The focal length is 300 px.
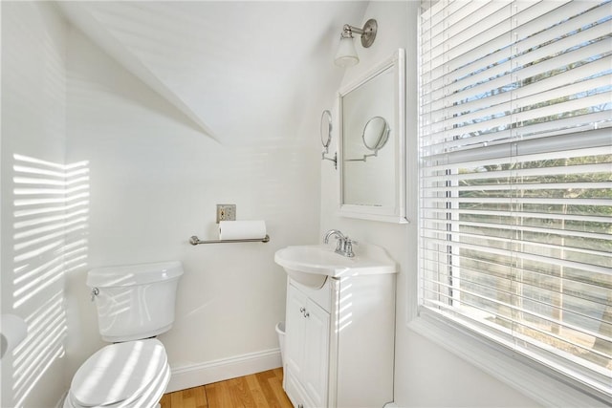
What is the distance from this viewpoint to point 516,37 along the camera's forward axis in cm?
95

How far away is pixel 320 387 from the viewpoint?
4.38ft

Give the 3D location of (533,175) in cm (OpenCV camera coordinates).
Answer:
(70, -9, 91)

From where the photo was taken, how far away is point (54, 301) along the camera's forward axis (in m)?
1.49

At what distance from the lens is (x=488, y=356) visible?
1.01 m

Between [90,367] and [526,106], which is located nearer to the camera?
[526,106]

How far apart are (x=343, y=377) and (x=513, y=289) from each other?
31.1 inches

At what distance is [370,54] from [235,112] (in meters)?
0.85

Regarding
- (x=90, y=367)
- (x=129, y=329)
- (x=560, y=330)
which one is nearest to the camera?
(x=560, y=330)

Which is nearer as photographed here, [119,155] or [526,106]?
[526,106]

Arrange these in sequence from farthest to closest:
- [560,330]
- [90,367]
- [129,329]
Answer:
[129,329], [90,367], [560,330]

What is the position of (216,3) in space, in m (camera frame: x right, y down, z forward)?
(-0.42, -0.95, 1.39)

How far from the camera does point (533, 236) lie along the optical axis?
939 millimetres

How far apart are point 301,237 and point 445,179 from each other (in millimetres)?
1183

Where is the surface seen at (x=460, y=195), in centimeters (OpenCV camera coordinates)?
(62, -3, 118)

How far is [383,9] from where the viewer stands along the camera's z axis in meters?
1.55

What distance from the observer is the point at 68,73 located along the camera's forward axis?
1.61 meters

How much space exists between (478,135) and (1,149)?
69.5 inches

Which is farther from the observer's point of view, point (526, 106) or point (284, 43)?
point (284, 43)

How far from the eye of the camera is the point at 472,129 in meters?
1.09

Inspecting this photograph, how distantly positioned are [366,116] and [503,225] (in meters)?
0.92

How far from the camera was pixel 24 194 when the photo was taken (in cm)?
125

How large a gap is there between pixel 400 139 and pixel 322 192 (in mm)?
895
